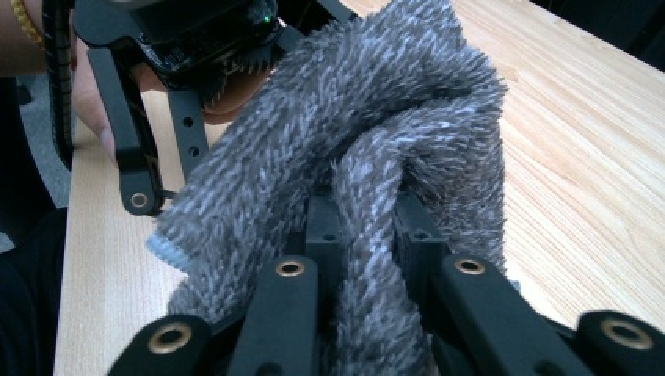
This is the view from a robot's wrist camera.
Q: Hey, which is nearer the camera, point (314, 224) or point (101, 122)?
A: point (314, 224)
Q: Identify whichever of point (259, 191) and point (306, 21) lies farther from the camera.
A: point (306, 21)
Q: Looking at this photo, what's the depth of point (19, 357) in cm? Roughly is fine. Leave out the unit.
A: 23
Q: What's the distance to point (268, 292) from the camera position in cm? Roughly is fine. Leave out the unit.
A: 6
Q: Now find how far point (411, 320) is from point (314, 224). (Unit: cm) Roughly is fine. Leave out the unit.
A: 3
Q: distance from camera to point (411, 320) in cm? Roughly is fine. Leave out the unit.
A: 7
